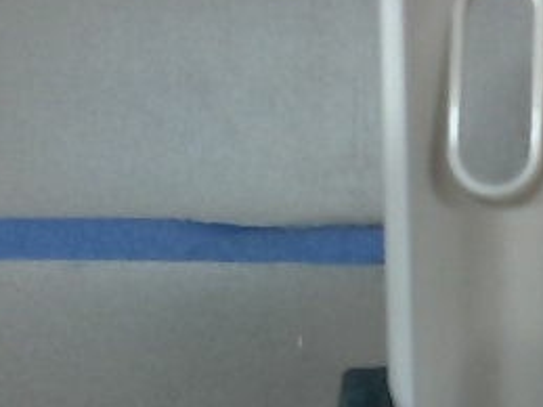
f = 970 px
The camera is separated from point (x=531, y=244) by 15 cm.
Taking depth into account, point (x=342, y=164) and the dustpan handle at pixel (x=495, y=231) are 8 cm apart.
The dustpan handle at pixel (x=495, y=231) has a depth from the camera of 15 cm.
Point (x=189, y=30) appears at a camera distance of 23 cm.
